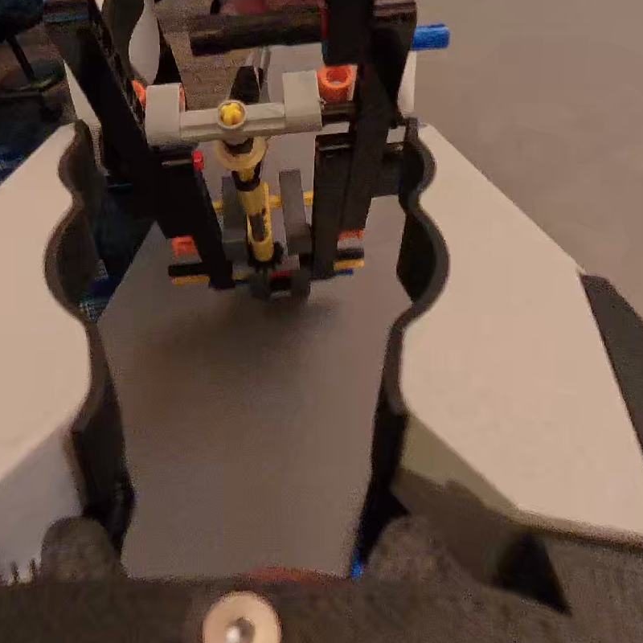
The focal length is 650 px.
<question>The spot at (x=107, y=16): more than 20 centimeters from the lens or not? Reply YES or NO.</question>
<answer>NO</answer>
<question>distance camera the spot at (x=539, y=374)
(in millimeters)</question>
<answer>Estimated at 82 millimeters.</answer>
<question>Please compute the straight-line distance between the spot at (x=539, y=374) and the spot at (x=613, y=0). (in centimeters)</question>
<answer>It's about 39.4 centimeters.</answer>
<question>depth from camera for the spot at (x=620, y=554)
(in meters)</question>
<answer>The spot at (x=620, y=554) sits about 0.068 meters away.</answer>
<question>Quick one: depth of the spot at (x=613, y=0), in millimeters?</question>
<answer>I'd estimate 383 millimeters.</answer>
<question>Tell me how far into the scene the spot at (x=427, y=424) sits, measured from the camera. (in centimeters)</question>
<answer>It's 7.6 centimeters away.</answer>
